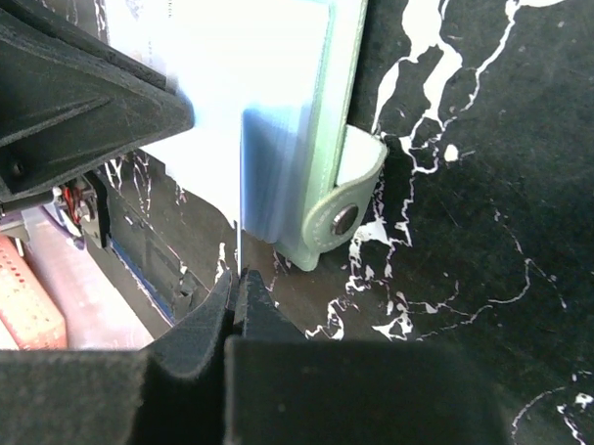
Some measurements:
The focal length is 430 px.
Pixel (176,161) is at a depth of 20.5 centimeters.
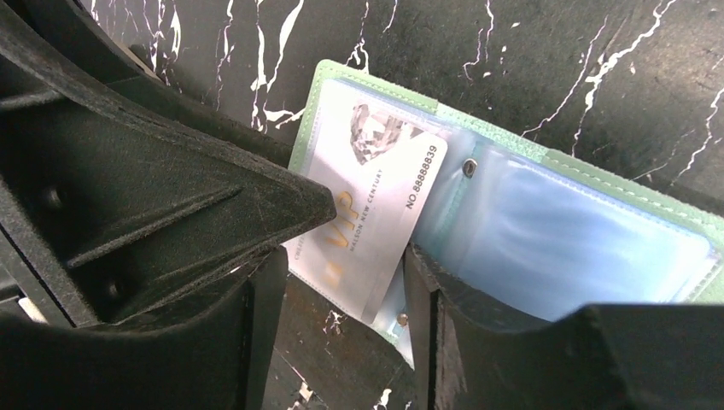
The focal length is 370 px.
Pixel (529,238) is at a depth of 11.7 centimeters.
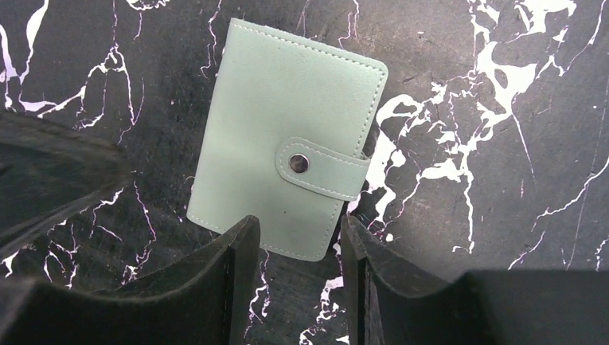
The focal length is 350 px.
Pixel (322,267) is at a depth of 19.4 centimeters.
